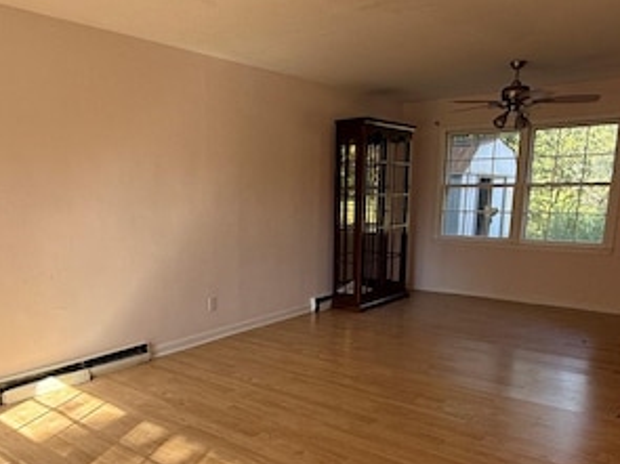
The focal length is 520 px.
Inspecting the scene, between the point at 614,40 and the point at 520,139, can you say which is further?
the point at 520,139

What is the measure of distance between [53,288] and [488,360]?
341cm

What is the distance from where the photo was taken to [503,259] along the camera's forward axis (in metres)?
6.87

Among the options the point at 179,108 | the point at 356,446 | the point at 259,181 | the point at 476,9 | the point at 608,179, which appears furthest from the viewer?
the point at 608,179

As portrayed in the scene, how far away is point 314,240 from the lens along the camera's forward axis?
6054 millimetres

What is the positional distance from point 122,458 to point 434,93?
18.3ft

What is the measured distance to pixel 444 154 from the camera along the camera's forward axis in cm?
731

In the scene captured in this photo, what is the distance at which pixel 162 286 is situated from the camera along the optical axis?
4.28m

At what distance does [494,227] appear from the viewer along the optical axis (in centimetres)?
699

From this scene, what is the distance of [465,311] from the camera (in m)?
6.13

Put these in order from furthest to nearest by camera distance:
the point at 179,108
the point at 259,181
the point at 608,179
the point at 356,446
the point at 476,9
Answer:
the point at 608,179 → the point at 259,181 → the point at 179,108 → the point at 476,9 → the point at 356,446

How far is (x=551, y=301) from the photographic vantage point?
659 centimetres

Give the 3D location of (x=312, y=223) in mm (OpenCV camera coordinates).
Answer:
(-20, -46, 6007)

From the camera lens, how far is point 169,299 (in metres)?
4.34

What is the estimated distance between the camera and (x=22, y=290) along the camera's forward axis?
3.25m

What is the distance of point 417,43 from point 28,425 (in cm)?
389

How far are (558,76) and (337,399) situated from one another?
14.3 feet

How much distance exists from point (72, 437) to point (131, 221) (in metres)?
1.80

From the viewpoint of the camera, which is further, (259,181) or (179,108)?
(259,181)

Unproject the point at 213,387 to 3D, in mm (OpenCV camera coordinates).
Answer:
(-705, 1126, 3568)

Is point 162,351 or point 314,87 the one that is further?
point 314,87

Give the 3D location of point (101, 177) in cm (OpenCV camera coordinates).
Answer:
(-154, -38, 377)

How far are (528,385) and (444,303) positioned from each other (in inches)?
110
